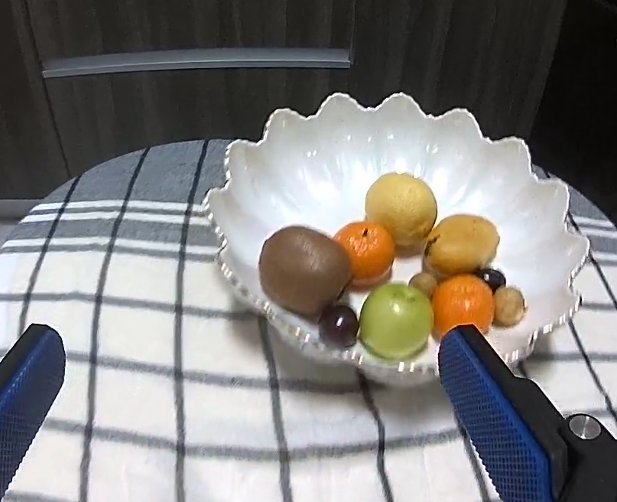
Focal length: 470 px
If I'm looking through this camera, how far away is the spot at (70, 158)? Tell me briefly.
It's roughly 898 mm from the lens.
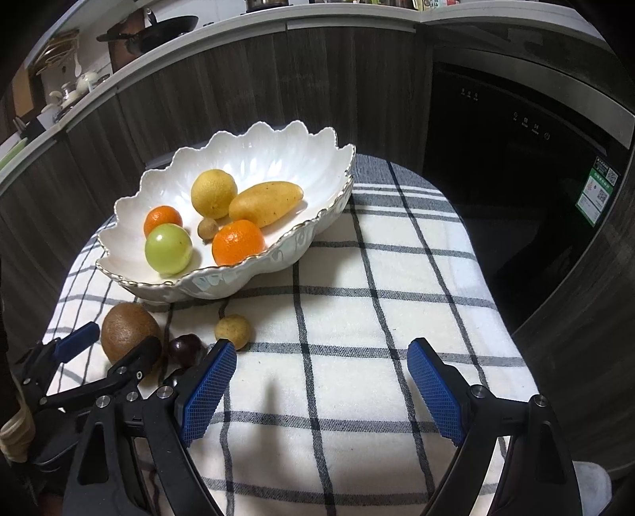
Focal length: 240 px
If I'm looking through this camera, how far away is the spot at (510, 359)? Tell me briefly.
It's roughly 138 mm from the lens.
